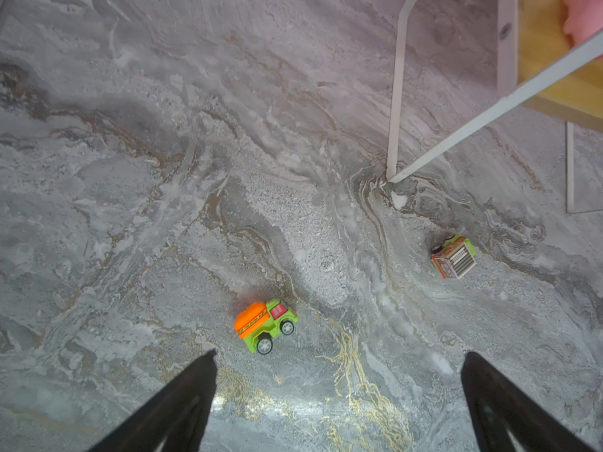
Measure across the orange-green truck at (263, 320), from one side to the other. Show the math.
Actual size ≈ 3.4 cm
Edge pixels: (250, 305), (276, 336)
Apparent size = sqrt((276 - 250)^2 + (336 - 305)^2) = 40 px
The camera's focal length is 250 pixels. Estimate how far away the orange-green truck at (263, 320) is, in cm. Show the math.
Distance = focal length * actual size / apparent size = 250 * 3.4 / 40 = 21.2 cm
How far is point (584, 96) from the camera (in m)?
0.150
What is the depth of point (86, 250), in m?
0.211
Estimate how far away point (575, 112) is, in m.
0.151
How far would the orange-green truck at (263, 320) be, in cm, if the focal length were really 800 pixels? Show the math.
Distance = focal length * actual size / apparent size = 800 * 3.4 / 40 = 68.0 cm
